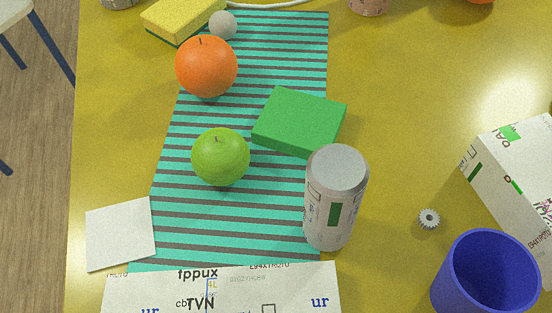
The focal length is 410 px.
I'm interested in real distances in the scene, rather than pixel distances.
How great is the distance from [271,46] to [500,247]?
0.41 m

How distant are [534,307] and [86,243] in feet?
1.54

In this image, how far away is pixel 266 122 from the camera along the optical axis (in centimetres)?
50.2

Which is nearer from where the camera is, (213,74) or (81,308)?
(81,308)

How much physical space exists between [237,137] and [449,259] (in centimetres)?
24.4

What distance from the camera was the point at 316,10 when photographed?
2.153 feet

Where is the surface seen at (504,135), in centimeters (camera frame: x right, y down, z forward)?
(24.5, -2.3, 43.5)

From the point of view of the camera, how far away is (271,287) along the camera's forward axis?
39.2cm

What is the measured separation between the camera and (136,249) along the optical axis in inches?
17.38

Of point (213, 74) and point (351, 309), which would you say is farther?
point (213, 74)

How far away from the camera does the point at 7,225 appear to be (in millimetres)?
1334

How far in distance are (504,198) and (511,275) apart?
98 mm

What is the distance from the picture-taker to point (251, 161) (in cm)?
50.1

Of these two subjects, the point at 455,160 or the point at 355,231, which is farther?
the point at 455,160

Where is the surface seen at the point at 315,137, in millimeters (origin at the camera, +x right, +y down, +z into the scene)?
(47, -23, 488)

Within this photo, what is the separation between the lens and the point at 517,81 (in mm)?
560

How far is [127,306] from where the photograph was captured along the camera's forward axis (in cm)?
38.6
